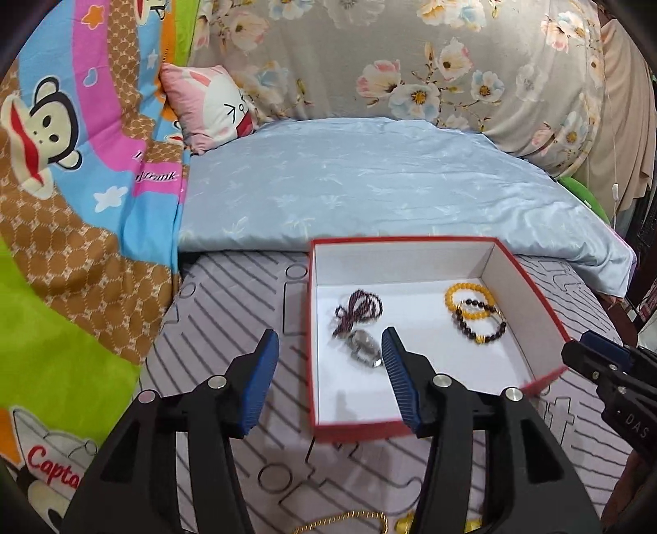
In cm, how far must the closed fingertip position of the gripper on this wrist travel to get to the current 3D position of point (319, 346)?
10.6

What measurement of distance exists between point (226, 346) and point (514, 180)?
81.4 centimetres

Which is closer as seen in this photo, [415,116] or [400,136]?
[400,136]

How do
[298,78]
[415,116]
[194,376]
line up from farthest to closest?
[415,116], [298,78], [194,376]

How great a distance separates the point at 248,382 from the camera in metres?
0.078

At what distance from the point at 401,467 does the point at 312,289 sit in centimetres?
16.3

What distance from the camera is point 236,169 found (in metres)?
0.501

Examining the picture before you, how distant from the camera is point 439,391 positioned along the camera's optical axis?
69 millimetres

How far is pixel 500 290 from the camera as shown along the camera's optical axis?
0.254 m

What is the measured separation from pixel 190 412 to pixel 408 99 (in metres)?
1.117

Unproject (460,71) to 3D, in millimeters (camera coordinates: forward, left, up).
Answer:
(679, -531, 783)

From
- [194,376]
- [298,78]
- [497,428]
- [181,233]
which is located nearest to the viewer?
[497,428]

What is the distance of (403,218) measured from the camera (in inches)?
13.52

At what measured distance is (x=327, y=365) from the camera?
0.700 ft

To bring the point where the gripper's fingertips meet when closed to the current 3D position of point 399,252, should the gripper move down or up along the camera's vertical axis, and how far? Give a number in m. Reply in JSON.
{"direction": "up", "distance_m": 0.050}

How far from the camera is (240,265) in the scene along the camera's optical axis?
316 mm

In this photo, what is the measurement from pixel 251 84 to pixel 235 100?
6.23 inches

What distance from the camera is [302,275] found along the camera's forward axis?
0.991 feet

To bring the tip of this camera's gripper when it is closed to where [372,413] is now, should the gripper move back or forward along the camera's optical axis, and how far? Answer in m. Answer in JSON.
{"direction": "forward", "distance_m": 0.046}

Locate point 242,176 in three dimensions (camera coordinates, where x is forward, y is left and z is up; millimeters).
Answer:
(463, 172, 180)

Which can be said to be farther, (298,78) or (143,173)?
(298,78)

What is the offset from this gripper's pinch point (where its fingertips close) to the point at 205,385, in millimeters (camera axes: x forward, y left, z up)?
(-59, 41, -6)

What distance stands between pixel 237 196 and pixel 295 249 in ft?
0.528

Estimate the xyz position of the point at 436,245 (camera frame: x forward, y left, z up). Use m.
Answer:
(0.263, -0.120, 0.024)

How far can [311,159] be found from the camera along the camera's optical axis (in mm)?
539

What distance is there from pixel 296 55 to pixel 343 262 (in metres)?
0.903

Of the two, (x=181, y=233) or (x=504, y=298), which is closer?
(x=504, y=298)
